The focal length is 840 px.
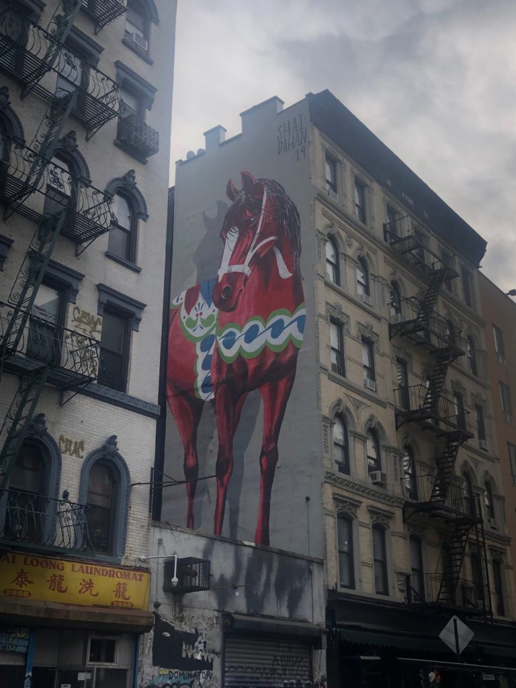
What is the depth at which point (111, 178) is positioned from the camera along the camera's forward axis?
22109 mm

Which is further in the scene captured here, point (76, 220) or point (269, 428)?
point (269, 428)

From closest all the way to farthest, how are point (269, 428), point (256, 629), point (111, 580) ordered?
point (111, 580) < point (256, 629) < point (269, 428)

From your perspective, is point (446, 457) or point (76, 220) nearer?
point (76, 220)

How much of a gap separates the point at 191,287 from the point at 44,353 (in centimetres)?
1603

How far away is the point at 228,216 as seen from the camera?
34.3m

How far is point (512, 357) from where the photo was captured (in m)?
46.8

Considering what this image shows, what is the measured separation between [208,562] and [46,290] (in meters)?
7.47

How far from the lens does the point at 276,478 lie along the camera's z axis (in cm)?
2856

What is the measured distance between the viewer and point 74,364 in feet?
60.5

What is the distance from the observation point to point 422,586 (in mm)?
31500

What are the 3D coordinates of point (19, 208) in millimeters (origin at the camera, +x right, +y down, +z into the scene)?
(-5383, -3060, 18953)

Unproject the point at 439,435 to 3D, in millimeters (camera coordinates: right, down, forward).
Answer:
(7572, 3821, 34938)

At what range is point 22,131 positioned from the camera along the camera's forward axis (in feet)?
64.8

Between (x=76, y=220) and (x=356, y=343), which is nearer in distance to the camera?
(x=76, y=220)

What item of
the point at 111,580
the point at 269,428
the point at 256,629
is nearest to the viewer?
the point at 111,580

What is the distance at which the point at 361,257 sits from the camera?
111 feet

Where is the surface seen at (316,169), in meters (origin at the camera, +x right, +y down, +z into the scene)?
(2.28, -6.75, 32.47)

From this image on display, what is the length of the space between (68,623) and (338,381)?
1512cm

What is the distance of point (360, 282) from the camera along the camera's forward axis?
33500 millimetres

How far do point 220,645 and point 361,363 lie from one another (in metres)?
13.5

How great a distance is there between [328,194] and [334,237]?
1.72 metres

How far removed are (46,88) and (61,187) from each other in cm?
262
